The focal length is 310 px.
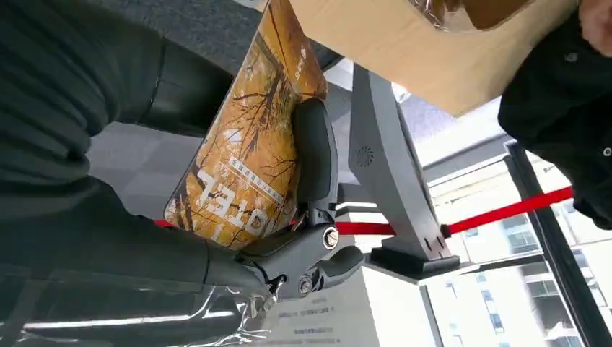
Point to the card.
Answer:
(246,166)

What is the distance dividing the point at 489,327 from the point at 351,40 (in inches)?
149.42

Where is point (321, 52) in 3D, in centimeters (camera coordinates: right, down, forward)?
(6.9, -56.7, 143.2)

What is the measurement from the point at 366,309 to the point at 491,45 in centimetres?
303.8

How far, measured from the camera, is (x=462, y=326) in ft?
11.070

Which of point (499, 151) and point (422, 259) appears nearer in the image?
point (422, 259)

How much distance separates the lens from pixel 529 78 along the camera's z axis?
0.475 m

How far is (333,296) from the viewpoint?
10.960ft

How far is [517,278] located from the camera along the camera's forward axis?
3076mm

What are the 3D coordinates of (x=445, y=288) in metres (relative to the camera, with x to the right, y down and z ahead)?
(1.599, 1.298, 3.569)

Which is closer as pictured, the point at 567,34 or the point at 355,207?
the point at 567,34

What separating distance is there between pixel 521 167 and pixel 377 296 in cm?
189.4

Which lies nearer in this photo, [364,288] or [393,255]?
[393,255]

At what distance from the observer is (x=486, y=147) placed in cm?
315.7

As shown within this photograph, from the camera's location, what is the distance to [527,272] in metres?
3.025

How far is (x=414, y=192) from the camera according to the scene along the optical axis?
133.0 cm

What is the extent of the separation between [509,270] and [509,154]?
3.868 feet

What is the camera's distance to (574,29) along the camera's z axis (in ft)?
1.274
